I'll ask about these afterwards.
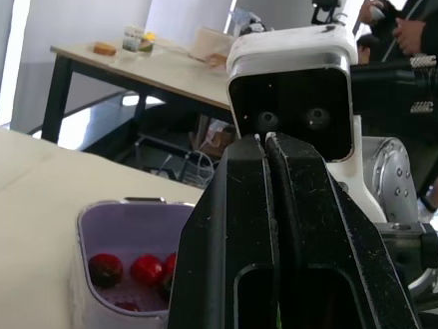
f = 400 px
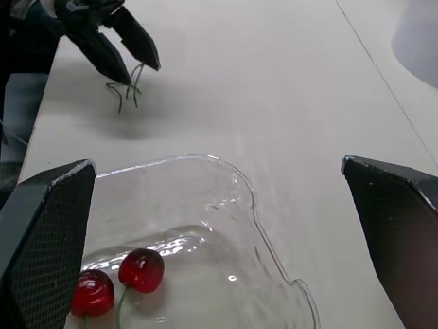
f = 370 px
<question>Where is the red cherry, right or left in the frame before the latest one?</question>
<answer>left</answer>
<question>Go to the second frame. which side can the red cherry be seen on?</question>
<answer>left</answer>
